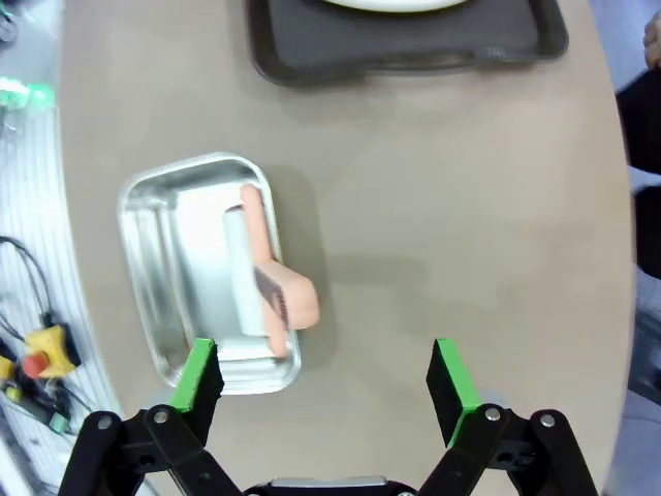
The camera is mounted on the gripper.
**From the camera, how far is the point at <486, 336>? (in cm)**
32.3 cm from the camera.

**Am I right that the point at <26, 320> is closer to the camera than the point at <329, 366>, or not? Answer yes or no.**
no

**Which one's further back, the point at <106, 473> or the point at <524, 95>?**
The more distant is the point at <524, 95>.

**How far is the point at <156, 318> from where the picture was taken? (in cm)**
29.7 cm, roughly.

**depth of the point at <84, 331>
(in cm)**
Its depth is about 51.6 cm.

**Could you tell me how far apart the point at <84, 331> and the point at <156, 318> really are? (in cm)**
Roughly 34.8 cm in a straight line.

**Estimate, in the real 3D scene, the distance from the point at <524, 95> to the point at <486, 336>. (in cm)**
Roughly 22.7 cm.

